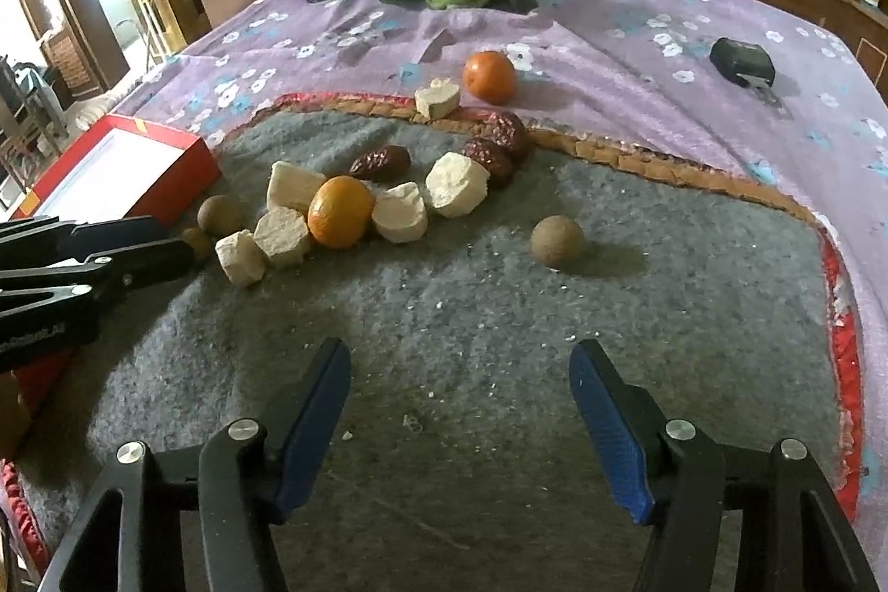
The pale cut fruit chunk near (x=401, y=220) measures 24 mm across.
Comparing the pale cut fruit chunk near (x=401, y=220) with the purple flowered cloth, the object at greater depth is the purple flowered cloth.
